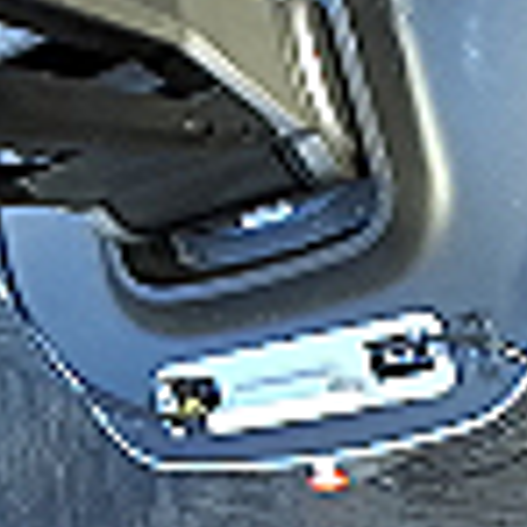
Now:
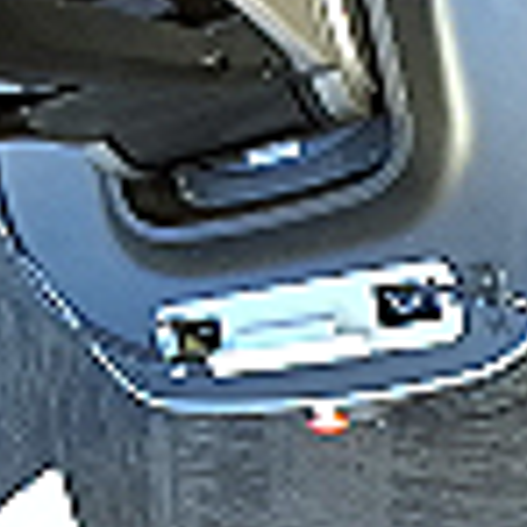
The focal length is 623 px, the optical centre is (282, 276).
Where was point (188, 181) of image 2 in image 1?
[188, 246]
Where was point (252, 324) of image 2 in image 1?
[250, 381]
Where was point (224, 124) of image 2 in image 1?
[215, 188]
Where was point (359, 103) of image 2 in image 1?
[345, 167]
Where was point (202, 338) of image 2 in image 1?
[201, 397]
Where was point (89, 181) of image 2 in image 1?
[89, 246]
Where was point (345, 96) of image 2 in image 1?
[330, 160]
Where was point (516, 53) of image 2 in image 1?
[489, 114]
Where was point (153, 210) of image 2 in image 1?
[152, 273]
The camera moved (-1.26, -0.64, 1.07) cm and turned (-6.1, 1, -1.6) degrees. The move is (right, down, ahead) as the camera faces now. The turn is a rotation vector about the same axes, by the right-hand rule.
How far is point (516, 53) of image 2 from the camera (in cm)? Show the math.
Match in image 1: (489, 114)
Lens distortion: small
With the camera's turn undone = (489, 114) rotated by (6.1, -1, 1.6) degrees = (489, 48)
Parallax in x = 489 − 516 = -27 px
Pixels from centre = 489 − 282 = 207 px
Depth = (focal length × move right − pixels from centre × move ahead) / parallax = (623 × (-1.26) − 207 × 1.07) / (-27) = (-784.98 − 221.49) / (-27) = -1006.47 / (-27) = 37.3 cm
